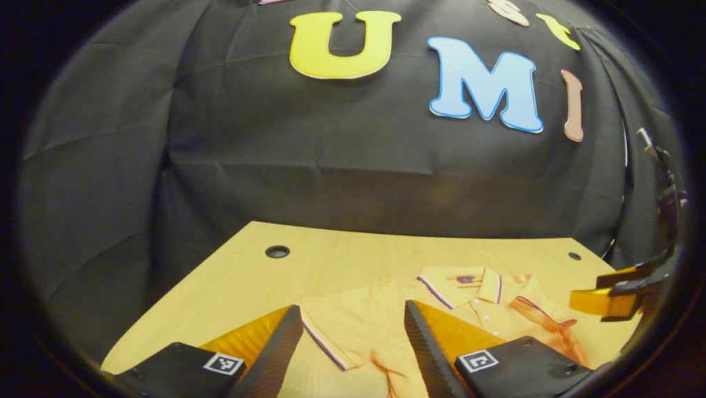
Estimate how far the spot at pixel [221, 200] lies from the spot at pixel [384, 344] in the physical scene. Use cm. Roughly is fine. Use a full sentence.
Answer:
The 3D distance between the spot at pixel [384, 344] and the spot at pixel [221, 200] comes to 68 centimetres.
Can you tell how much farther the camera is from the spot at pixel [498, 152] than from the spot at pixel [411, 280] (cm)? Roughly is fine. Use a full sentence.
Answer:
Taking the spot at pixel [411, 280] as the reference, the spot at pixel [498, 152] is farther away by 13 centimetres.
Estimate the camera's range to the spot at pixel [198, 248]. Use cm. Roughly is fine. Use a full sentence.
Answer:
The photo places the spot at pixel [198, 248] at a depth of 73 centimetres.
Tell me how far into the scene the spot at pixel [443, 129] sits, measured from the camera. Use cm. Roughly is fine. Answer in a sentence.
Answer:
The camera's distance to the spot at pixel [443, 129] comes out to 54 centimetres.
